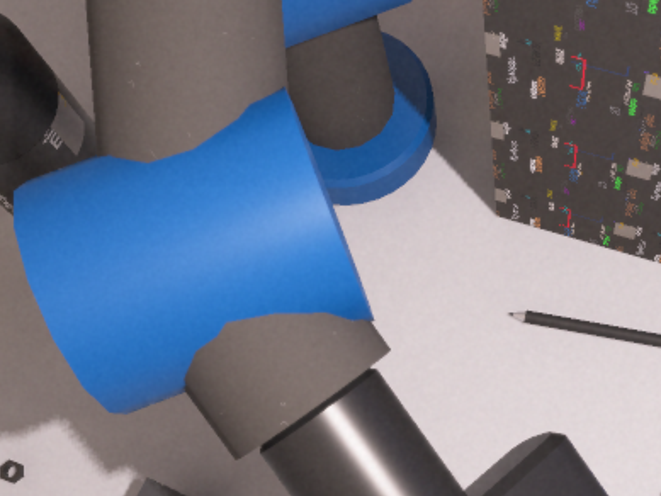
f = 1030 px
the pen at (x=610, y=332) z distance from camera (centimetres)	63
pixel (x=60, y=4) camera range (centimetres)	81
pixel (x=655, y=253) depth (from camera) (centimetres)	64
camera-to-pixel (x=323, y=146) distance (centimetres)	69
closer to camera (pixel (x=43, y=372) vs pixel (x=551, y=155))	pixel (x=551, y=155)
